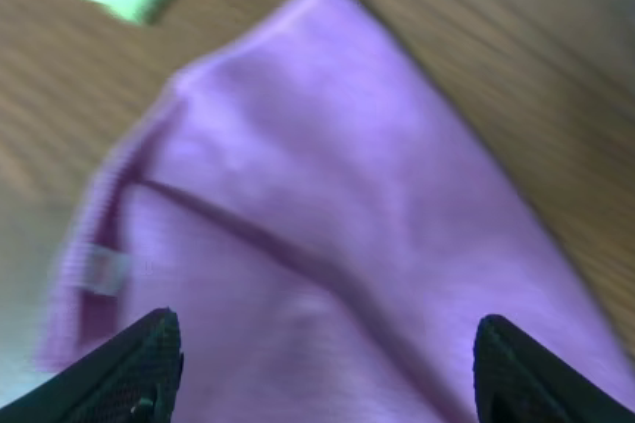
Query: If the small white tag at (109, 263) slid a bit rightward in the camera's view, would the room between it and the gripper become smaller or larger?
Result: smaller
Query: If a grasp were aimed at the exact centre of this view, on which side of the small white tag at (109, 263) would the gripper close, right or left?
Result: right
